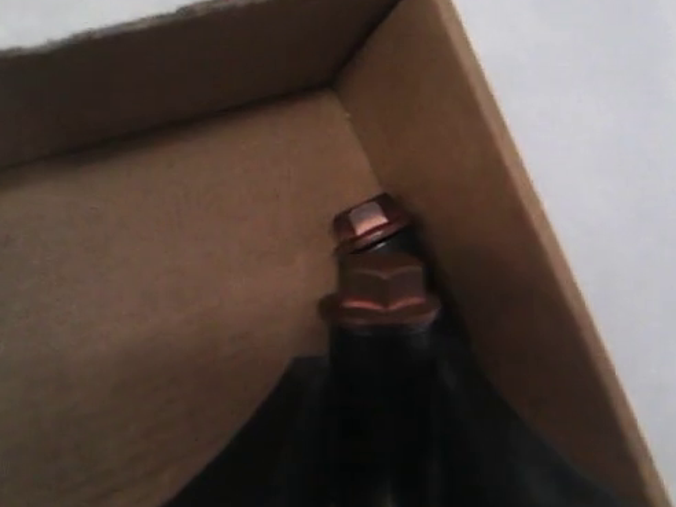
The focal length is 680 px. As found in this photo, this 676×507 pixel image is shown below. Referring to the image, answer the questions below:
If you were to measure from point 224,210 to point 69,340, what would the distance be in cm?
4.1

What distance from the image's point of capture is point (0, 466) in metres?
0.133

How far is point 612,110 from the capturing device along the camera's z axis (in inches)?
7.71

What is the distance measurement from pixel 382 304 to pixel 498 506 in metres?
0.039

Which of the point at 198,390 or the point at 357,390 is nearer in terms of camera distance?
the point at 357,390

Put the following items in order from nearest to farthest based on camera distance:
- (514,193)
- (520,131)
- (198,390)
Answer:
(514,193) → (198,390) → (520,131)

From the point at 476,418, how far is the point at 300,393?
0.026 meters

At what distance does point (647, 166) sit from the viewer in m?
0.197

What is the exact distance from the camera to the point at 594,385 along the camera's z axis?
12.3cm

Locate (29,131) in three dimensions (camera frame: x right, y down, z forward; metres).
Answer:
(-0.055, -0.022, 0.124)

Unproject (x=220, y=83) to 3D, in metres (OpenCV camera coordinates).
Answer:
(-0.024, -0.035, 0.138)

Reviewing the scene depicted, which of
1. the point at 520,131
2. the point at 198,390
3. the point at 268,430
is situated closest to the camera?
the point at 268,430

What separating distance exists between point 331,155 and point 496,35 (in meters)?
0.064

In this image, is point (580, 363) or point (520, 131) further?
point (520, 131)

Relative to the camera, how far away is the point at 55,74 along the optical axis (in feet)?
0.355

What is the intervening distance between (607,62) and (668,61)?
0.94 inches

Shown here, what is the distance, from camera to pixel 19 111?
115 mm

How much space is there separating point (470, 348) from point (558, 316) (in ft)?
0.108

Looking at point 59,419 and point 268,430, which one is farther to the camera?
point 59,419

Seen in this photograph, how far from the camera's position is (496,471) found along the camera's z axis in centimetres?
7.9

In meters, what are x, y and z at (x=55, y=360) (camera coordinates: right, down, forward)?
(-0.055, 0.021, 0.138)

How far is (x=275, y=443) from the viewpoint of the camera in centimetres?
8.8

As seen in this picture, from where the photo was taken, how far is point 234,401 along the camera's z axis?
0.485 feet
